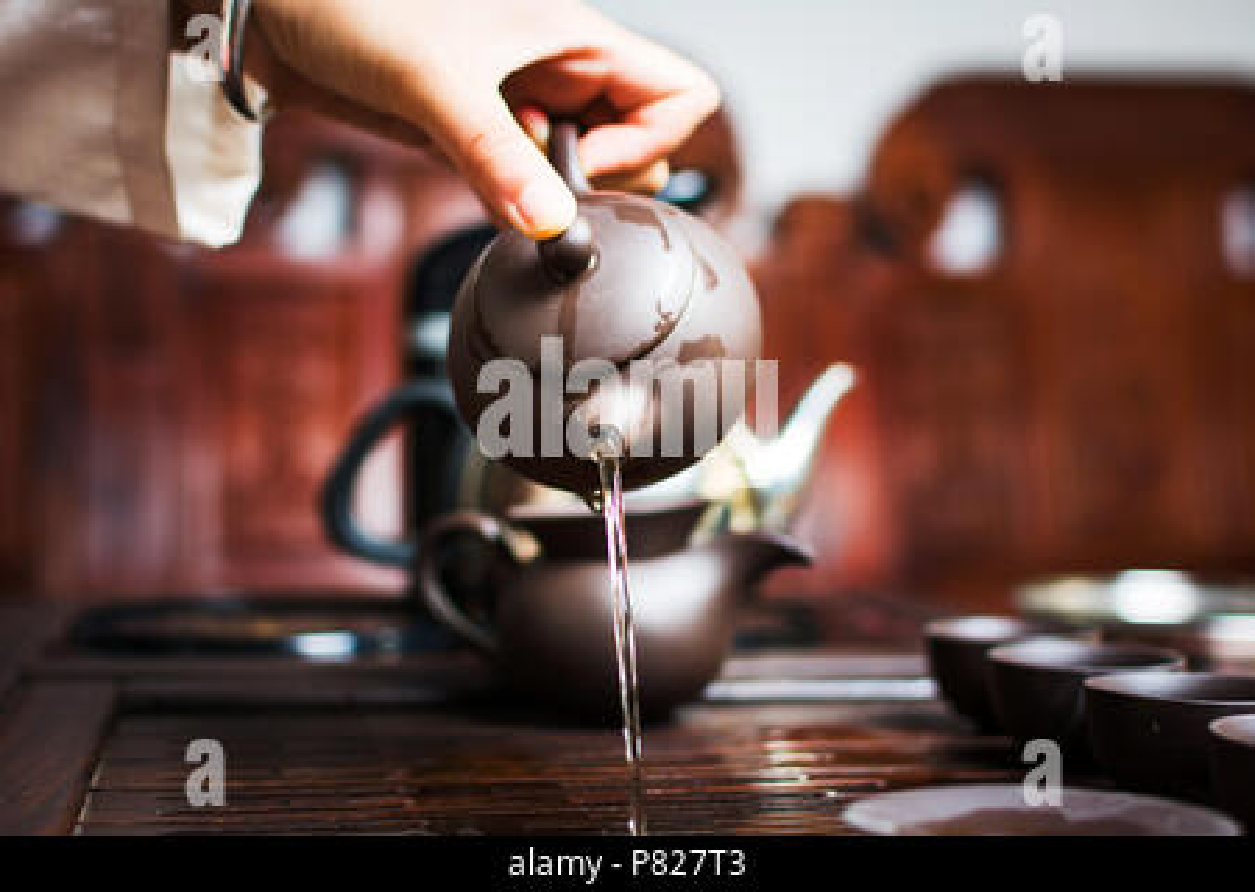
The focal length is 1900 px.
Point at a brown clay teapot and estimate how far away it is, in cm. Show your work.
Pixel: (581, 606)
Opposite edges: (419, 595), (807, 561)
Size in the image = sqrt((807 - 419)**2 + (595 - 561)**2) = 389 px
Actual size ~ 13.2 cm
Distance = focal length * actual size / size in the image = 1900 * 13.2 / 389 = 64.5 cm
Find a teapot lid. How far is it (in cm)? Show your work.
Pixel: (587, 277)
Opposite edges: (478, 321), (687, 238)
Size in the image = sqrt((687 - 478)**2 + (321 - 238)**2) = 225 px
Actual size ~ 6.1 cm
Distance = focal length * actual size / size in the image = 1900 * 6.1 / 225 = 51.5 cm
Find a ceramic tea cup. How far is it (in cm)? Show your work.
Pixel: (1061, 687)
Opposite edges: (994, 709), (1178, 653)
Size in the image = sqrt((1178 - 994)**2 + (709 - 653)**2) = 192 px
Actual size ~ 5.8 cm
Distance = focal length * actual size / size in the image = 1900 * 5.8 / 192 = 57.4 cm
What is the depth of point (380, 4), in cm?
59.9
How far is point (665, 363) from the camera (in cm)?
51.3
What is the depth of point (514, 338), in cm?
51.2
